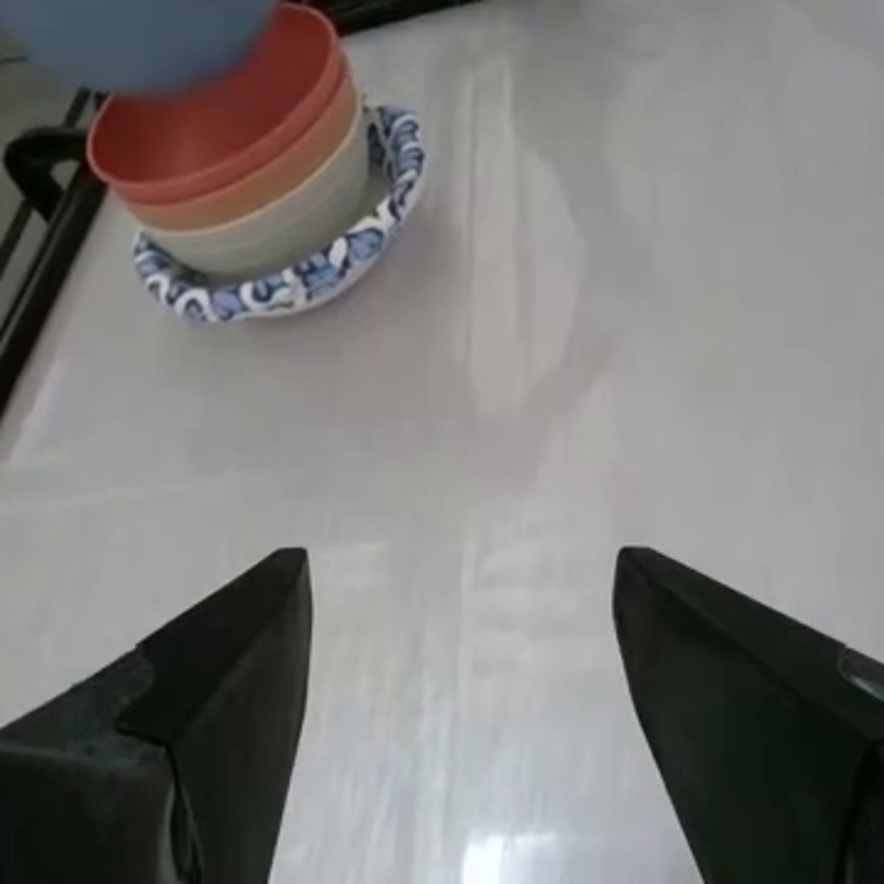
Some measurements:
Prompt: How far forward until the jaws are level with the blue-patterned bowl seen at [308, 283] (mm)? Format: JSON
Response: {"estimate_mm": 371}

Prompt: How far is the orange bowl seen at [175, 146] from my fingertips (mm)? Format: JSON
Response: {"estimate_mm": 441}

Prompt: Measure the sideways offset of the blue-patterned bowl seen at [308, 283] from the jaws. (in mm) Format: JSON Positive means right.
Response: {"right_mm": -58}

